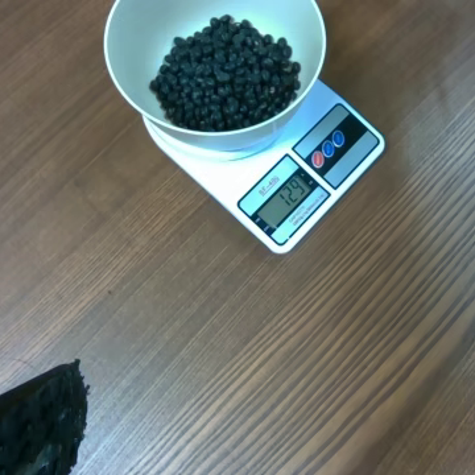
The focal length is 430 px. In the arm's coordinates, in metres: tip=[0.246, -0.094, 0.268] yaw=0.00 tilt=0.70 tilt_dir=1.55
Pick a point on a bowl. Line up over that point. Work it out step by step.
Bowl: at (148, 21)
Going straight down, the gripper lands at: (286, 355)
Offset right in the picture ≈ -0.118 m
Offset up in the picture ≈ 0.268 m
Picture right, in the arm's axes = (cos(yaw), sin(yaw)) = (cos(0.00), sin(0.00)) = (1.000, 0.000)
Picture up, in the arm's axes = (-sin(yaw), cos(yaw)) = (0.000, 1.000)
Move = offset right × picture right + offset up × picture up = -0.118 × (1.000, 0.000) + 0.268 × (0.000, 1.000) = (-0.118, 0.268) m
Goal = tip + move = (0.246, -0.094) + (-0.118, 0.268) = (0.128, 0.174) m
Length of the move = √((-0.118)² + 0.268²) = 0.293 m
Already lined up (within 0.02 m)? 0.293 ≥ 0.02, so no
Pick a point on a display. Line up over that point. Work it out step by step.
Display: at (285, 199)
Going straight down, the gripper lands at: (286, 355)
Offset right in the picture ≈ -0.003 m
Offset up in the picture ≈ 0.134 m
Picture right, in the arm's axes = (cos(yaw), sin(yaw)) = (cos(0.00), sin(0.00)) = (1.000, 0.000)
Picture up, in the arm's axes = (-sin(yaw), cos(yaw)) = (0.000, 1.000)
Move = offset right × picture right + offset up × picture up = -0.003 × (1.000, 0.000) + 0.134 × (0.000, 1.000) = (-0.003, 0.134) m
Goal = tip + move = (0.246, -0.094) + (-0.003, 0.134) = (0.243, 0.040) m
Length of the move = √((-0.003)² + 0.134²) = 0.134 m
Already lined up (within 0.02 m)? 0.134 ≥ 0.02, so no
